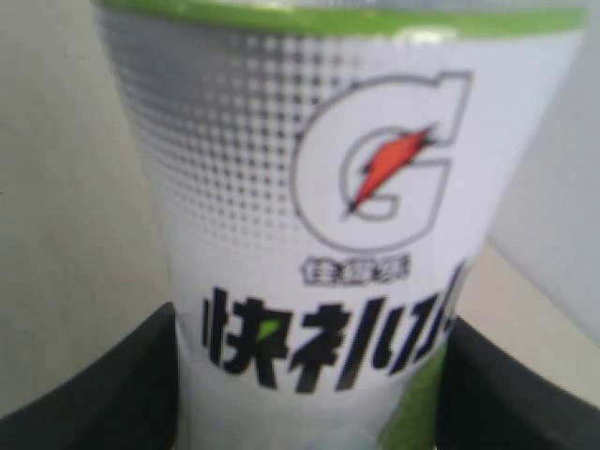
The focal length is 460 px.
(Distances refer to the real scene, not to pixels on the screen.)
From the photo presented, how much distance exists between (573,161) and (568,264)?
0.067 meters

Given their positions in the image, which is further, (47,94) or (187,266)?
(47,94)

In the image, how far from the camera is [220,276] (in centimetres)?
6.8

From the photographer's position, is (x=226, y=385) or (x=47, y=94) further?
(x=47, y=94)

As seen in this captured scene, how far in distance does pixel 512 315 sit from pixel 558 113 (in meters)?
0.129

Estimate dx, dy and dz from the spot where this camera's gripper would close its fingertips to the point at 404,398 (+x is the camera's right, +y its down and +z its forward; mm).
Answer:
(17, 0, -38)

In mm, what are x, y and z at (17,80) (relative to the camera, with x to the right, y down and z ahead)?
(-160, -73, 265)

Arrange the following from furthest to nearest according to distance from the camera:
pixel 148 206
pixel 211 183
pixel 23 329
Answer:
pixel 148 206 > pixel 23 329 > pixel 211 183

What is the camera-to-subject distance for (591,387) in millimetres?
262

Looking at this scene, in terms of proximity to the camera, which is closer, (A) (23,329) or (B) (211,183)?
(B) (211,183)

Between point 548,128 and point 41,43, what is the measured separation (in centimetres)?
33.1

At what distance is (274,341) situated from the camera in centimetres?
6.9

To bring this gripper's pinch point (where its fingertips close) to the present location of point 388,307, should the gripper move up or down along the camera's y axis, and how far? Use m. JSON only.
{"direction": "up", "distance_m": 0.019}

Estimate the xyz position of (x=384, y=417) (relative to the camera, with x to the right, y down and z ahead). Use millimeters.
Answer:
(15, 36, 81)

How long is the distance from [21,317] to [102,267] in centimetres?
3.6

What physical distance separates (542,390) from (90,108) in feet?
0.882

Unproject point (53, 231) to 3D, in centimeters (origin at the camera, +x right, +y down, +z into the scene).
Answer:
(-10.4, 0.9, 19.8)

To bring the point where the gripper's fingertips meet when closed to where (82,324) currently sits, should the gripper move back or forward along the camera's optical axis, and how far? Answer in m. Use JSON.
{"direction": "forward", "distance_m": 0.052}

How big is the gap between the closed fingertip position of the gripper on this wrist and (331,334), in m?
0.054

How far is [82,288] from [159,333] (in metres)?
0.102

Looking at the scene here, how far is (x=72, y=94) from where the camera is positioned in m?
0.276

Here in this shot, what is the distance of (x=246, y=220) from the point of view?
6.1 cm

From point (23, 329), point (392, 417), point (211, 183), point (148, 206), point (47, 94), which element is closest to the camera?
point (211, 183)

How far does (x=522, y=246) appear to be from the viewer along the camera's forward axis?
32.2 cm

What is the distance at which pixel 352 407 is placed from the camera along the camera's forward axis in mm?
77

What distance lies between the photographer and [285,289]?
65 millimetres

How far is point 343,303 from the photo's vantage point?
6.6 centimetres
